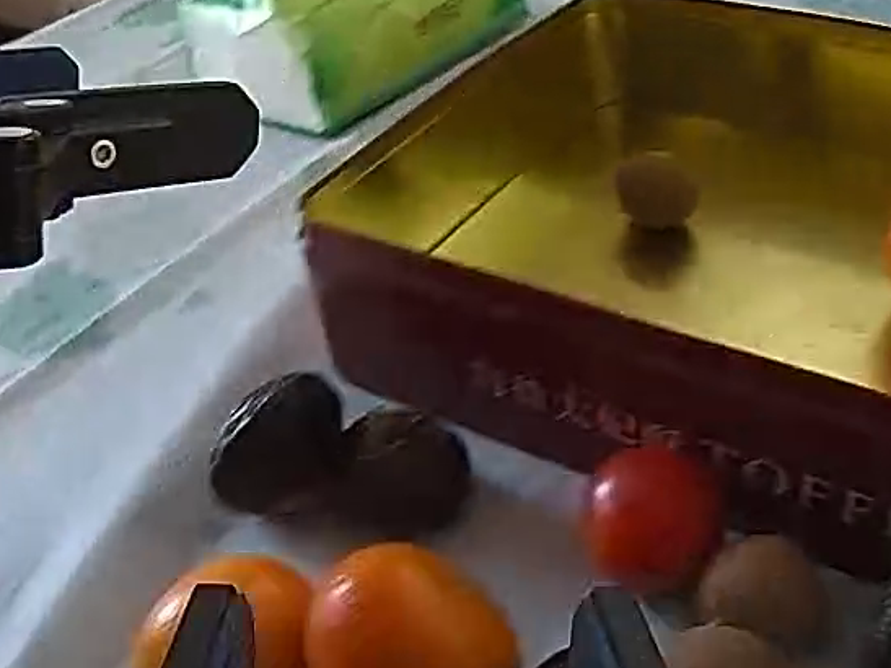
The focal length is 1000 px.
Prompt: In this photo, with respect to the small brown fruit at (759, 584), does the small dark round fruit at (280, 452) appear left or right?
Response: left

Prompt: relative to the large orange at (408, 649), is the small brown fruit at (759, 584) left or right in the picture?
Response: right

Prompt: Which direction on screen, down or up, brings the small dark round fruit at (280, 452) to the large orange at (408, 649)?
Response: down

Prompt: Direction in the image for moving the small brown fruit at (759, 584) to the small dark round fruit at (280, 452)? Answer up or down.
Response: up

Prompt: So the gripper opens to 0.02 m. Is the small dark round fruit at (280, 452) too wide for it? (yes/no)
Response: Yes.

